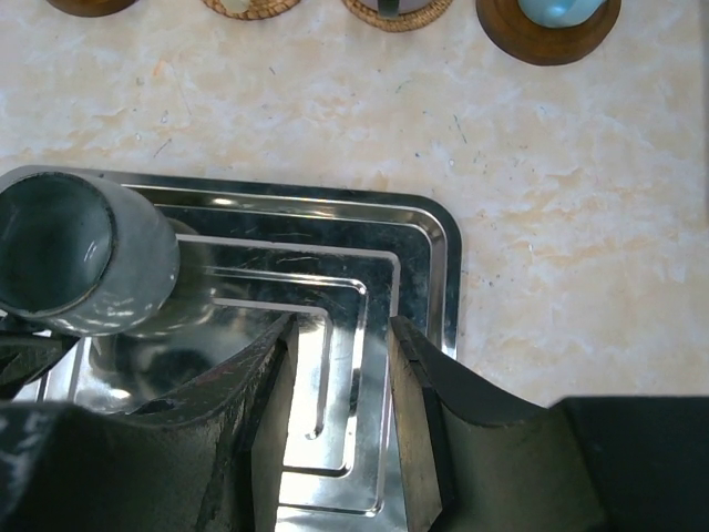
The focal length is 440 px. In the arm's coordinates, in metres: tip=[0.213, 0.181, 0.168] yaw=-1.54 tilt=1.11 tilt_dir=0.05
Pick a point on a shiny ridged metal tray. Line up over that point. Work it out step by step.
Shiny ridged metal tray: at (348, 259)
Where the gripper would land: (357, 351)
Error right in the image ≈ -0.006 m
Error up in the image ≈ 0.063 m
Image right, in the arm's axes = (cos(yaw), sin(yaw)) = (cos(-1.54), sin(-1.54)) = (0.031, -1.000)
Image up, in the arm's axes = (-sin(yaw), cos(yaw)) = (1.000, 0.031)
Move = error right · image right + error up · image up = -0.006 · (0.031, -1.000) + 0.063 · (1.000, 0.031) = (0.063, 0.008) m
New position = tip + move = (0.213, 0.181) + (0.063, 0.008) = (0.276, 0.189) m
Distance to move = √(0.063² + 0.008²) = 0.064 m
Lined up to begin with (within 0.02 m)? 0.064 ≥ 0.02, so no
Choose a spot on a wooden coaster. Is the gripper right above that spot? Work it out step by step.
Wooden coaster: at (527, 41)
Where the gripper would land: (357, 351)
Error right in the image ≈ 0.130 m
Error up in the image ≈ 0.229 m
Image right, in the arm's axes = (cos(yaw), sin(yaw)) = (cos(-1.54), sin(-1.54)) = (0.031, -1.000)
Image up, in the arm's axes = (-sin(yaw), cos(yaw)) = (1.000, 0.031)
Move = error right · image right + error up · image up = 0.130 · (0.031, -1.000) + 0.229 · (1.000, 0.031) = (0.233, -0.123) m
New position = tip + move = (0.213, 0.181) + (0.233, -0.123) = (0.446, 0.058) m
Distance to move = √(0.233² + (-0.123)²) = 0.263 m
Lined up (within 0.02 m)? 0.263 ≥ 0.02, so no
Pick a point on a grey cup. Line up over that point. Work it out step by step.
Grey cup: at (90, 252)
Where the gripper would land: (357, 351)
Error right in the image ≈ -0.180 m
Error up in the image ≈ 0.064 m
Image right, in the arm's axes = (cos(yaw), sin(yaw)) = (cos(-1.54), sin(-1.54)) = (0.031, -1.000)
Image up, in the arm's axes = (-sin(yaw), cos(yaw)) = (1.000, 0.031)
Move = error right · image right + error up · image up = -0.180 · (0.031, -1.000) + 0.064 · (1.000, 0.031) = (0.058, 0.182) m
New position = tip + move = (0.213, 0.181) + (0.058, 0.182) = (0.271, 0.363) m
Distance to move = √(0.058² + 0.182²) = 0.191 m
Lined up to begin with (within 0.02 m)? 0.191 ≥ 0.02, so no
